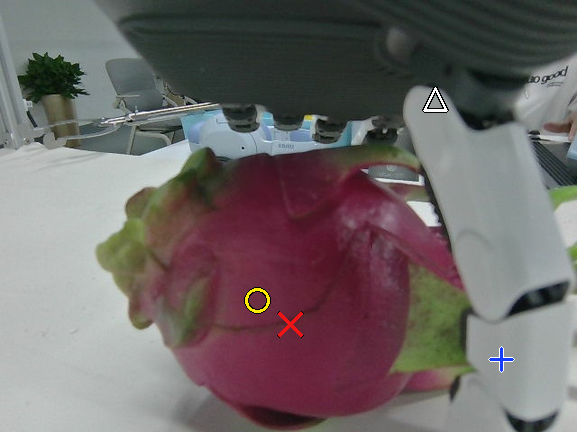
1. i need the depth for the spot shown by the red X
12 cm
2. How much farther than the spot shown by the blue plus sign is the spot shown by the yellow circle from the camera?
5 cm
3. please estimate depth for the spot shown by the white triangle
7 cm
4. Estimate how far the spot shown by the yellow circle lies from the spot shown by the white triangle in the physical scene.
8 cm
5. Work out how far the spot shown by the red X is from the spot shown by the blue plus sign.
6 cm
